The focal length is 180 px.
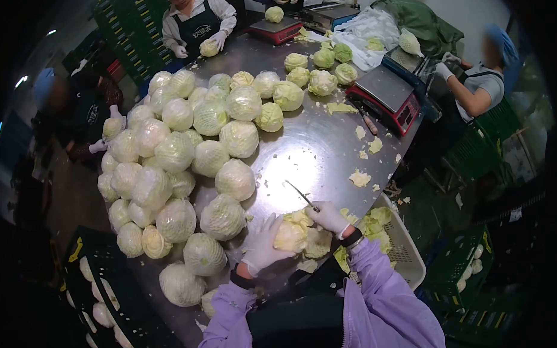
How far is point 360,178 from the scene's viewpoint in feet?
1.993

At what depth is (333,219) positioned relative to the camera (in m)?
0.430

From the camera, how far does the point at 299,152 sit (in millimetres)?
665

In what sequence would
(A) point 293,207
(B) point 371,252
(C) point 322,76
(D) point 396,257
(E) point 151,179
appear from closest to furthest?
(B) point 371,252
(E) point 151,179
(A) point 293,207
(C) point 322,76
(D) point 396,257

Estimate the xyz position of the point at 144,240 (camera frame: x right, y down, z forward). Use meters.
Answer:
(-0.446, 0.223, 0.463)

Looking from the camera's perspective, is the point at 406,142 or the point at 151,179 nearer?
the point at 151,179

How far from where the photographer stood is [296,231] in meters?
0.462

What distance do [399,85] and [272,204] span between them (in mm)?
800

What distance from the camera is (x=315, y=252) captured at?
51.2 cm

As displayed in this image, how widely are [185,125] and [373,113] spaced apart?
2.562 feet

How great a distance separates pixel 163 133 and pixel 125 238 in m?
0.399

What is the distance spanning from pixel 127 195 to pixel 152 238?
0.171m

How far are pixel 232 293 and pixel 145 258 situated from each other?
0.481m

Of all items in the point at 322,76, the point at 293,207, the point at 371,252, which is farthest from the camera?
the point at 322,76

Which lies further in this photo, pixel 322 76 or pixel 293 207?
pixel 322 76

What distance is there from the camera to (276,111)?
2.035ft

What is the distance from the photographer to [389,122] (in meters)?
0.671

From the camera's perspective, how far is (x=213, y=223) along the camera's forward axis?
0.468 metres

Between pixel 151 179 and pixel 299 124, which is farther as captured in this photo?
pixel 299 124

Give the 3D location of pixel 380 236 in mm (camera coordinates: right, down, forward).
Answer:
(550, 338, 849)

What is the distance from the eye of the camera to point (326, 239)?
51.9 centimetres

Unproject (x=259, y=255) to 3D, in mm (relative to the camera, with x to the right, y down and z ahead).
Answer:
(-43, 190, 398)

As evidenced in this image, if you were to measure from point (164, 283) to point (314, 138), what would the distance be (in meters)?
0.719
